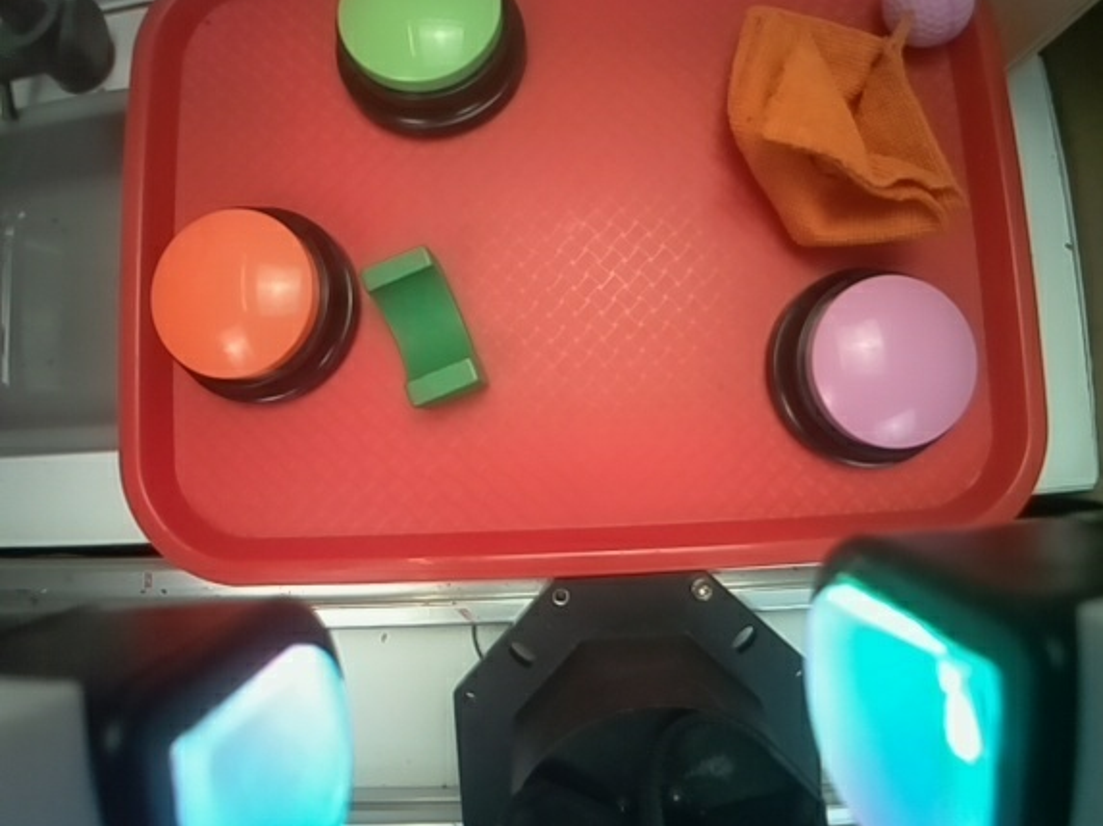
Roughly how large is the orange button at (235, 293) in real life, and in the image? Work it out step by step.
Real size ≈ 6.7 cm
Opposite edges: (235, 210), (235, 378)
Apparent size = 378 - 210 = 168 px
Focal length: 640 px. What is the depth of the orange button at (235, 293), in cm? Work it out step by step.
Depth = focal length × real size / apparent size = 640 × 6.7 / 168 = 25.5 cm
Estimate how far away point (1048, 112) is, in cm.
29.9
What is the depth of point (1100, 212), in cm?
28.4
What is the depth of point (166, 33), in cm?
27.4
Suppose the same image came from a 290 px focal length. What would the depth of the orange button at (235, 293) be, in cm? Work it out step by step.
Depth = focal length × real size / apparent size = 290 × 6.7 / 168 = 11.6 cm
